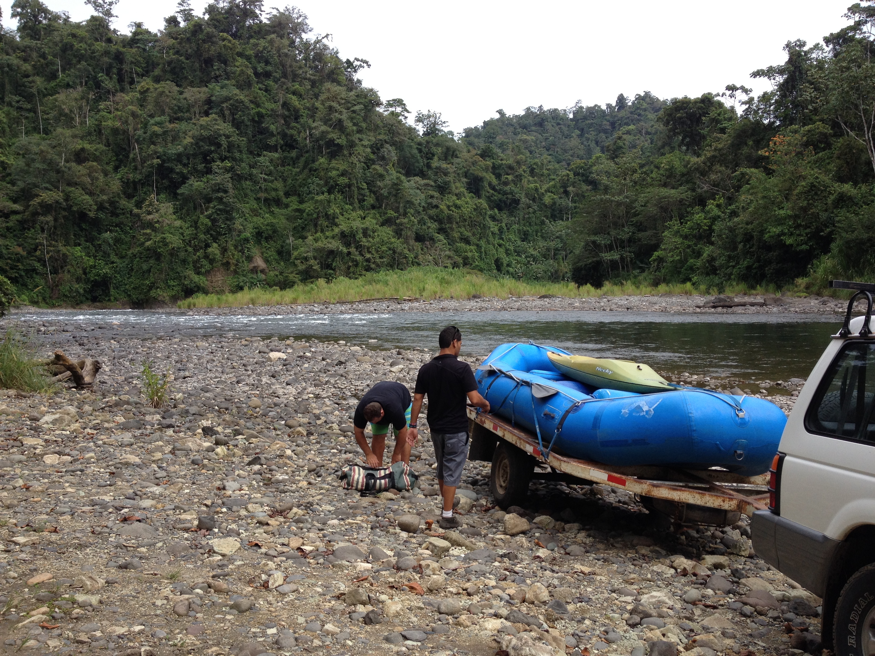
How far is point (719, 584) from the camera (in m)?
4.11
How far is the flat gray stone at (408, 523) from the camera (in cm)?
488.7
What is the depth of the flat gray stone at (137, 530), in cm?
436.7
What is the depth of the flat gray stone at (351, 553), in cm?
426.2
